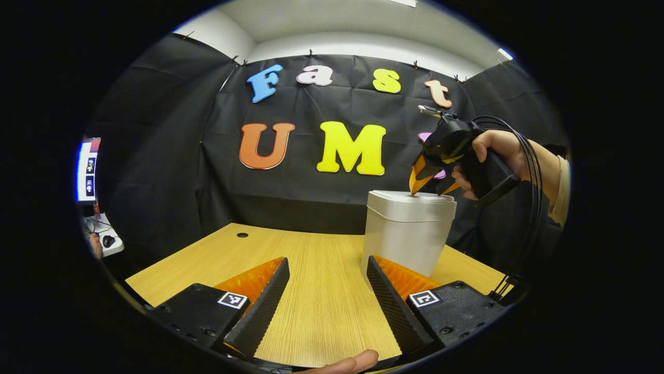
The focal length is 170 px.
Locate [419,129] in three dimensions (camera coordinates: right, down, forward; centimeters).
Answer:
(48.8, -38.0, 74.8)

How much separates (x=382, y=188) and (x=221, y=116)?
98.6cm

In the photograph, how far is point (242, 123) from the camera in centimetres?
73.7

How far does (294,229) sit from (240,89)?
98.0cm

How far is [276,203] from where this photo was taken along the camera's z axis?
0.733m

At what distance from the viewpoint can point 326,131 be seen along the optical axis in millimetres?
762

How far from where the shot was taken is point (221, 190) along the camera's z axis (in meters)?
0.725

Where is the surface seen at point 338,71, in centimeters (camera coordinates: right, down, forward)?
(5.4, -82.5, 75.4)

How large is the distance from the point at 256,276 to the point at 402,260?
0.286 meters

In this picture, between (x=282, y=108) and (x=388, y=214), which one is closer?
(x=388, y=214)

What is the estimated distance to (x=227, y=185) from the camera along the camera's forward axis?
2.367ft

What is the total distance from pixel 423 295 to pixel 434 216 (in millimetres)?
252

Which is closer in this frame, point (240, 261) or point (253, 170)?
point (240, 261)

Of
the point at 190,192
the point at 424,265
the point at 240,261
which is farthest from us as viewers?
the point at 190,192

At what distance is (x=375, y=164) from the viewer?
2.509 feet

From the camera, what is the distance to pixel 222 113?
0.701 m

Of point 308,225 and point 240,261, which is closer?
point 240,261

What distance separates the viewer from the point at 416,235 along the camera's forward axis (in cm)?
27.5

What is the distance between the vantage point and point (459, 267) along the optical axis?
1.242 ft

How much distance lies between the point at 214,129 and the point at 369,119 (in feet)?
2.781

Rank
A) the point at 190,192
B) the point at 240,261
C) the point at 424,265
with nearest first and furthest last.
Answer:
1. the point at 424,265
2. the point at 240,261
3. the point at 190,192

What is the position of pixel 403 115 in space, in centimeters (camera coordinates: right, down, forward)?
(41.0, -47.7, 75.9)

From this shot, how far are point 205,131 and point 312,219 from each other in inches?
32.30
